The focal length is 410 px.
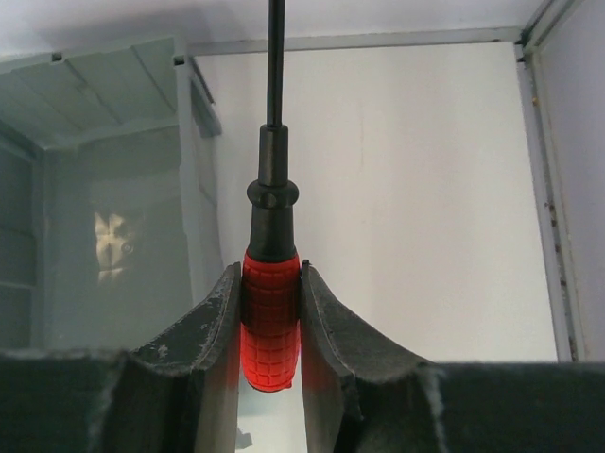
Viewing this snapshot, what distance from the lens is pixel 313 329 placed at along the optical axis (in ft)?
0.29

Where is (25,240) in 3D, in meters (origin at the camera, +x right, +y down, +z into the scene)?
(-0.373, 0.018, 0.523)

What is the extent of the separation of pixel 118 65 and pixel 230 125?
0.570ft

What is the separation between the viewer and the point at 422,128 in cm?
57.6

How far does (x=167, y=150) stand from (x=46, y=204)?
0.19 metres

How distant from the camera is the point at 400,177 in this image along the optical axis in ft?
1.84

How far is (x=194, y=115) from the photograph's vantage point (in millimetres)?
462

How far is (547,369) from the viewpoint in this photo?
1.33 inches

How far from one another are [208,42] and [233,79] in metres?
0.08

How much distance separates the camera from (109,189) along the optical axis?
56.6 cm

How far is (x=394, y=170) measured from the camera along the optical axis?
0.56 m

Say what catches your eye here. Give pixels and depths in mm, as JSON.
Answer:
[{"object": "counter", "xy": [420, 189], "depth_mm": 555}, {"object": "bin", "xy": [199, 217], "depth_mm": 392}, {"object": "screwdriver", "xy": [269, 326], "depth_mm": 136}]

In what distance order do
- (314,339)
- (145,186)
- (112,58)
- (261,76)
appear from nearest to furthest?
1. (314,339)
2. (112,58)
3. (145,186)
4. (261,76)

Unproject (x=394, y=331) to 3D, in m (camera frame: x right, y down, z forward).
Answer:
(0.113, 0.130, 0.512)

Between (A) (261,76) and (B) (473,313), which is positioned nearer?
(B) (473,313)

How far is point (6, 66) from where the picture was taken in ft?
1.42

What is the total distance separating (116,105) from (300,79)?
261mm

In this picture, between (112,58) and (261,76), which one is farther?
(261,76)
